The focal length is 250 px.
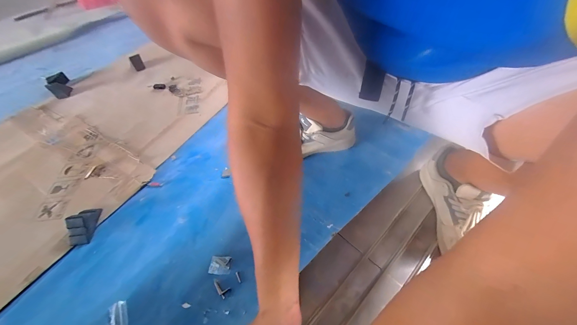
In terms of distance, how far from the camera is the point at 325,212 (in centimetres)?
54.8

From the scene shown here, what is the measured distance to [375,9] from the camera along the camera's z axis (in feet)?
0.900

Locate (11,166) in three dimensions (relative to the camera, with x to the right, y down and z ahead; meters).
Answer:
(-0.780, 0.012, 0.694)

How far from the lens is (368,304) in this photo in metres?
0.440

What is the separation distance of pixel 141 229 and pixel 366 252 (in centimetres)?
49.7

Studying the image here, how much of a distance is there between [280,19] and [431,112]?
0.918 feet

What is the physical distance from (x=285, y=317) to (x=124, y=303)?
323mm

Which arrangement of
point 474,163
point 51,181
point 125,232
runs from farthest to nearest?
1. point 51,181
2. point 125,232
3. point 474,163

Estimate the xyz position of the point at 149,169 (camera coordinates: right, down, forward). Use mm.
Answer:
(-369, 19, 655)

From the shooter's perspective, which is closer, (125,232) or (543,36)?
(543,36)

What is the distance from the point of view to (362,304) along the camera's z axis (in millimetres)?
441

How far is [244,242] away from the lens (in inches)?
20.59

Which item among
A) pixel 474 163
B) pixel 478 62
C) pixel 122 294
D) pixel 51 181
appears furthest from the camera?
pixel 51 181

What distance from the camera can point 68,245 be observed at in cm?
52.6

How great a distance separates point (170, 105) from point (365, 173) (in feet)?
2.136

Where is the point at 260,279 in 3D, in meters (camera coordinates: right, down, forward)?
(-0.039, 0.163, 0.344)

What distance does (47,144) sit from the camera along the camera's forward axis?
0.708 m

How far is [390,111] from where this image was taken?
0.389 metres

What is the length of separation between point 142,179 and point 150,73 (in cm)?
49.5

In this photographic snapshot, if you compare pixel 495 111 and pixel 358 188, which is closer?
pixel 495 111

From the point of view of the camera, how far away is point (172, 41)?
1.138ft

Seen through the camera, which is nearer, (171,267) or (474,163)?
(474,163)

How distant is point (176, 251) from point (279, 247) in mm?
302
